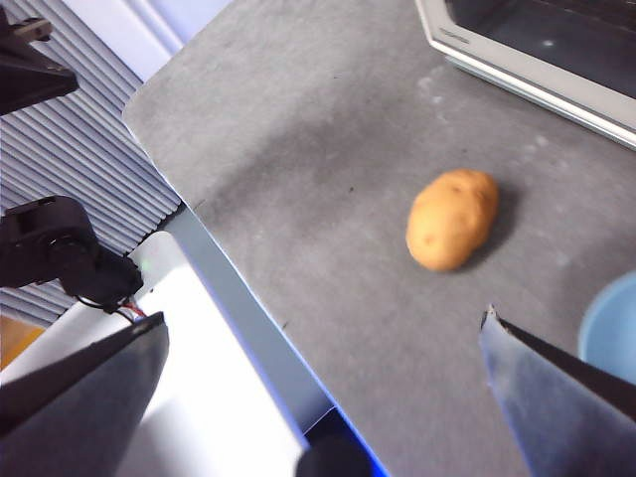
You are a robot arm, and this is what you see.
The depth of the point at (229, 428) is 16 inches.
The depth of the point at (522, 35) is 15 inches.
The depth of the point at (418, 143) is 19 inches.
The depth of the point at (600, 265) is 14 inches.
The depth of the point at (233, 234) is 21 inches.
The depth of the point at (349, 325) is 16 inches.
